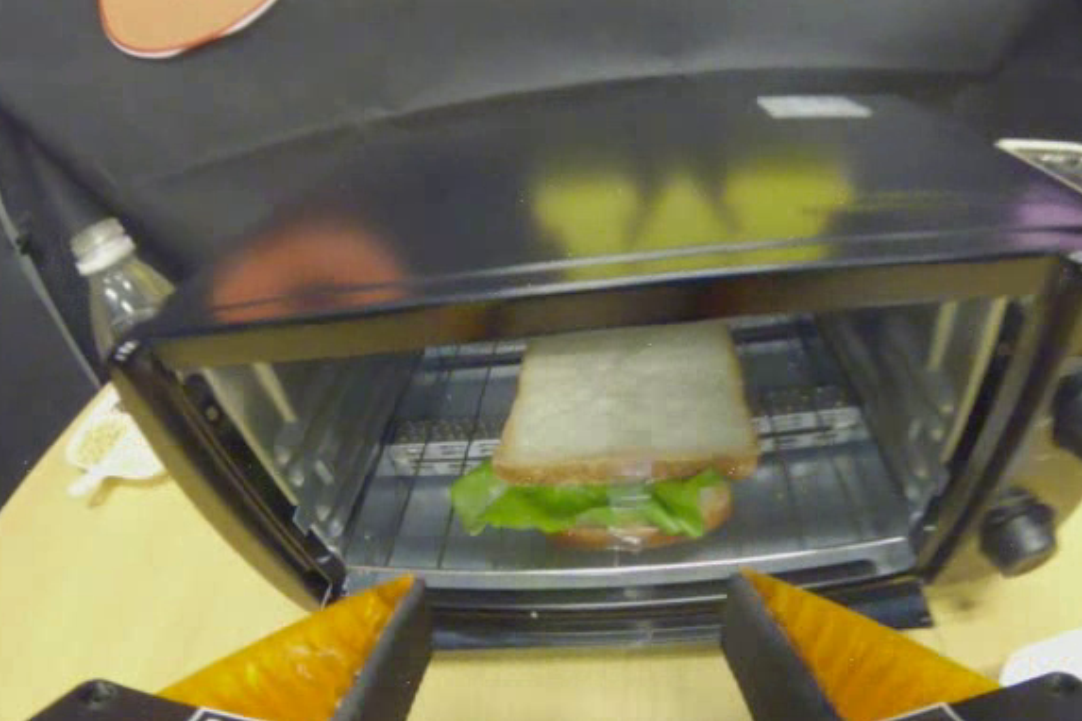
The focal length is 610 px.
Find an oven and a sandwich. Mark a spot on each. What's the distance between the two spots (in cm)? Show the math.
Oven: at (945, 299), depth ≈ 13.3 cm
Sandwich: at (625, 450), depth ≈ 25.3 cm
Gap across the image ≈ 9.4 cm
Depth gap = 25.3 - 13.3 = 12.0 cm
Total distance = √(gap across the image² + depth gap²) = √(9.4² + 12.0²) = 15.2 cm
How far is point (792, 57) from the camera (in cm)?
48.0
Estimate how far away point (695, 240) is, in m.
0.156
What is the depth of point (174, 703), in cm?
6.8
